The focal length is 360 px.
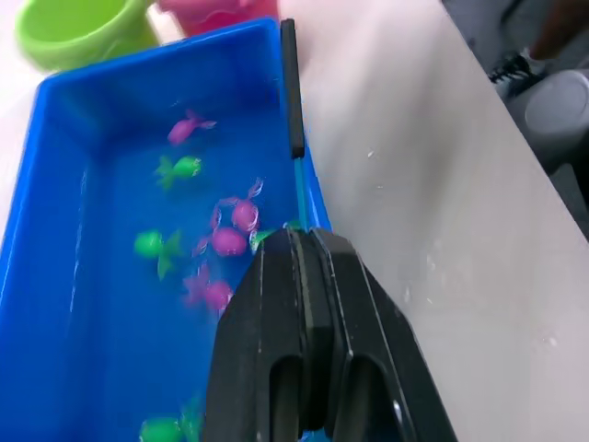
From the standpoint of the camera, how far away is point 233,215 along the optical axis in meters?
0.25

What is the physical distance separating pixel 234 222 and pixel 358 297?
0.20 metres

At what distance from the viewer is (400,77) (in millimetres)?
340

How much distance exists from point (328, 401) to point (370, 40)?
386 mm

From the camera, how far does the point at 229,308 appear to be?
0.07 m

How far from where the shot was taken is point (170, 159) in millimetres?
289

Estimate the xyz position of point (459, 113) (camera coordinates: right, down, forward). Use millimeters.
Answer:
(144, -92, 307)

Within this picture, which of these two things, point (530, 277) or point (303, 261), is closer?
point (303, 261)

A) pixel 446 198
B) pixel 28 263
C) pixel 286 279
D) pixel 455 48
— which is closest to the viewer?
pixel 286 279

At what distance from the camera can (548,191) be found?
0.841 feet

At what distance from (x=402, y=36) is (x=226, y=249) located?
0.948ft

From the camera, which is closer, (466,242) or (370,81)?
(466,242)

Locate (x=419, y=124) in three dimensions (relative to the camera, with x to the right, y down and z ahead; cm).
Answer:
(10.9, -8.2, 31.0)

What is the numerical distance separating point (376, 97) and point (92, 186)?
0.842 ft

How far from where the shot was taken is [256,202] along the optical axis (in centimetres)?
26.3

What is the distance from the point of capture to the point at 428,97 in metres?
0.32

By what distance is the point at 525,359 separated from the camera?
0.685ft

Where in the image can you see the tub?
[55,305]
